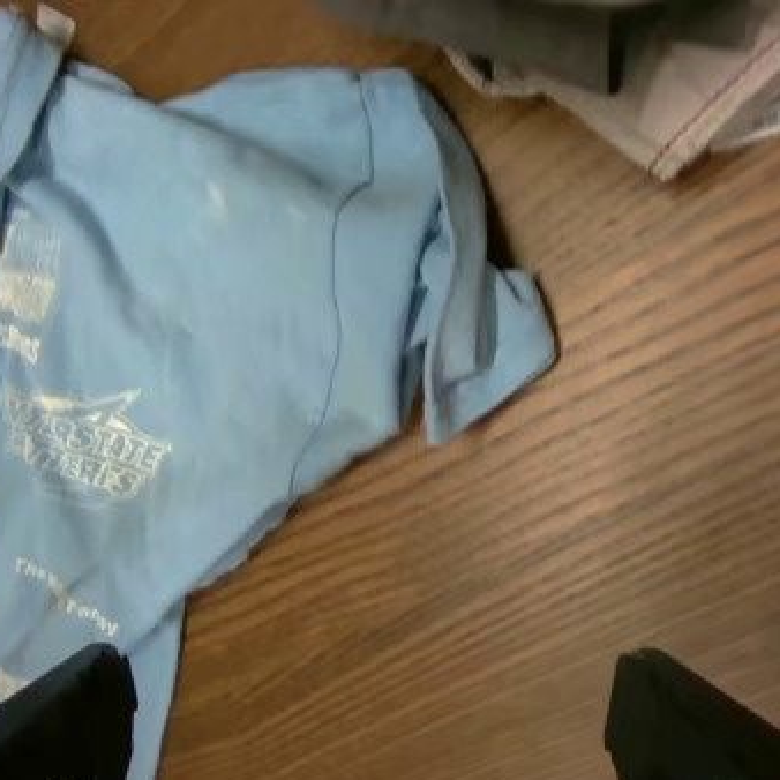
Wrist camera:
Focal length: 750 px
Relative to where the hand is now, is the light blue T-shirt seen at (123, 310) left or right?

Left

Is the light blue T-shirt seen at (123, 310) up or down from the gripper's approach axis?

Down

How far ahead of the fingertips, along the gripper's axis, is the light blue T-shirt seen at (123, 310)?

270 millimeters

